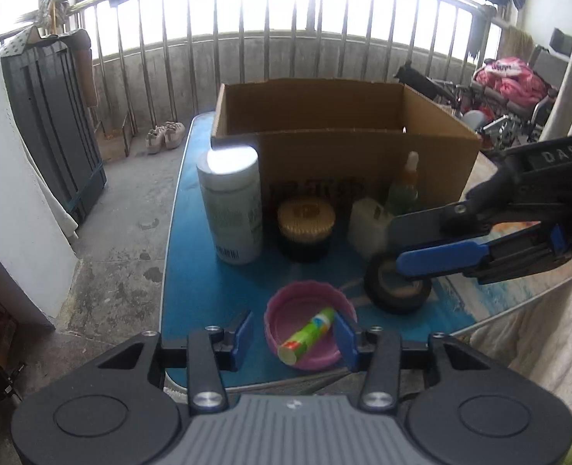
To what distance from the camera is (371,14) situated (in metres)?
1.262

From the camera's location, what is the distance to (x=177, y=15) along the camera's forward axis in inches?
52.73

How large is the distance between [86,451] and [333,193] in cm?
30.4

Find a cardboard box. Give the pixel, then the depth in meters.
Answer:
(344, 112), 0.449 meters

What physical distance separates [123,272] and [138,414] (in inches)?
40.39

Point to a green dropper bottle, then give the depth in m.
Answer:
(402,185), 0.280 m

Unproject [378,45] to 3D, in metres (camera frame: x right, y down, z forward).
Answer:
(0.546, -1.129, 1.406)

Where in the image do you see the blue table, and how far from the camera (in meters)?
[197, 278], 0.275 meters

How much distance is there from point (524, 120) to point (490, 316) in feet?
3.629

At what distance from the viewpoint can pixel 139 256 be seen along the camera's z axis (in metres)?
0.960

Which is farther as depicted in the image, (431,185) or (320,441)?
(431,185)

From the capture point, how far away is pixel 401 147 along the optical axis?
0.892 ft

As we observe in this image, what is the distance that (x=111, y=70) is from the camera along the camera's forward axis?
1.525 metres

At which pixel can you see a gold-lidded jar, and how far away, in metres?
(305, 229), 0.269 metres

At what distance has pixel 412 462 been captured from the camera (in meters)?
0.037

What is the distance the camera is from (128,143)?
5.141 ft

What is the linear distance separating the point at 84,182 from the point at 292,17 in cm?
143.5

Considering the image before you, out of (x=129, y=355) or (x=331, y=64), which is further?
(x=331, y=64)

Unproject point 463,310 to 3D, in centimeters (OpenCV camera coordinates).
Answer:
(18.5, 7.9, 25.2)

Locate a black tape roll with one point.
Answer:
[396, 294]

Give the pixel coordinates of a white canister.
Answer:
(232,205)

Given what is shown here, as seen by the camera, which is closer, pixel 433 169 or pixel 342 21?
pixel 433 169

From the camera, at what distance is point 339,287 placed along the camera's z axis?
268 mm
